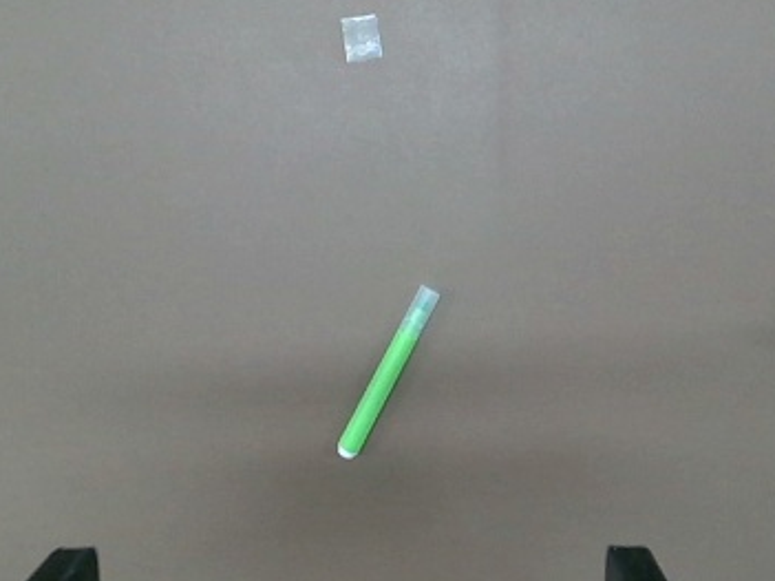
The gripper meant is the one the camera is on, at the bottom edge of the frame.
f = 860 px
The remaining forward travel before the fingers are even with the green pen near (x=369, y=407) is 0.42 m.
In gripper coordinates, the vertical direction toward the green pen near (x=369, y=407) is down.
